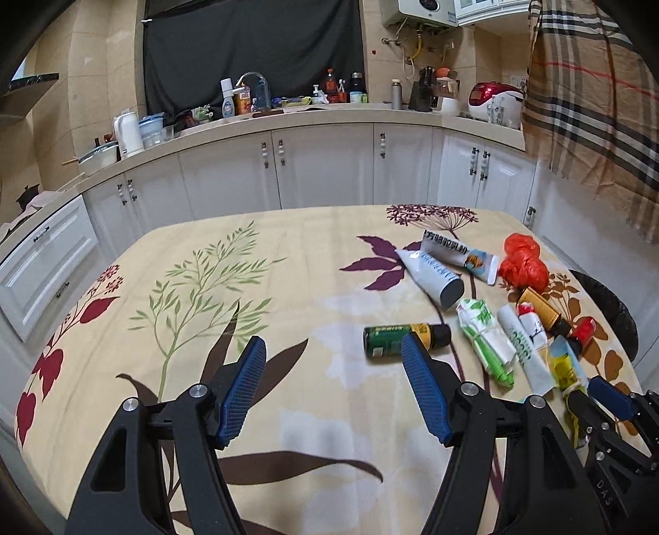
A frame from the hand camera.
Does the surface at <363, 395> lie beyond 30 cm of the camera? No.
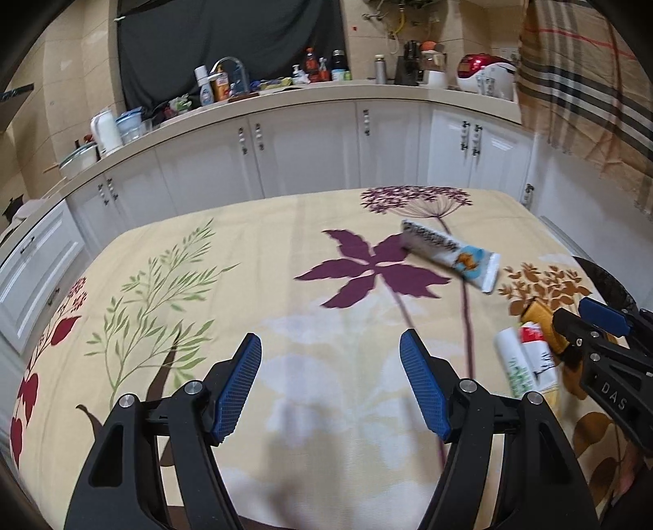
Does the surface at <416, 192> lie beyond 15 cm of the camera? Yes.
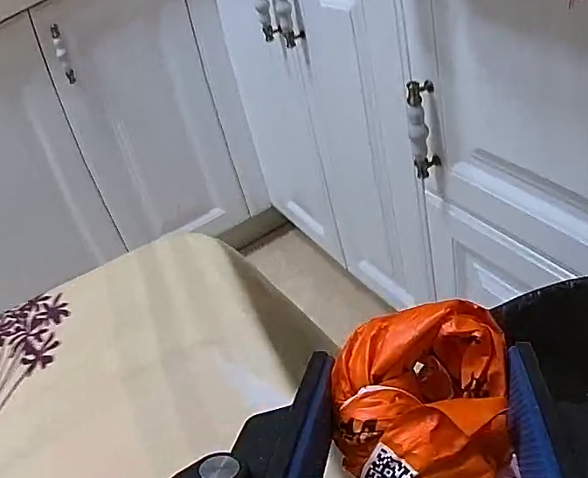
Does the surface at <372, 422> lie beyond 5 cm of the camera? Yes.
